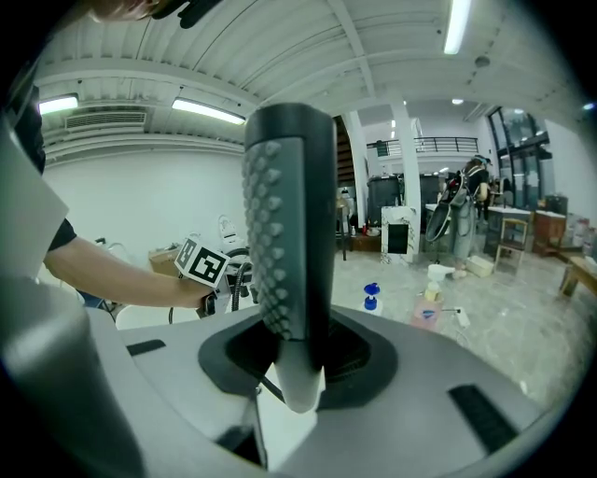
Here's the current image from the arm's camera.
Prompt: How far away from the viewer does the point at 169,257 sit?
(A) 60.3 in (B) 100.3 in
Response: A

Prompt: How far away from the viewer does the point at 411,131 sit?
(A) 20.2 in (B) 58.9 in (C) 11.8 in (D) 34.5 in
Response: B

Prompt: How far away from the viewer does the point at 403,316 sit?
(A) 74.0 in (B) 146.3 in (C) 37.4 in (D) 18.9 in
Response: C

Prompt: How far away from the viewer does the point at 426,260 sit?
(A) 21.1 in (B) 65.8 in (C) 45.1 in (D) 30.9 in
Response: B

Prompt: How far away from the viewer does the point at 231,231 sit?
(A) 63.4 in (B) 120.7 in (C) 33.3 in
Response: B

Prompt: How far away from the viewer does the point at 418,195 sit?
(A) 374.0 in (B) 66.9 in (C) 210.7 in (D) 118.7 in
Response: B

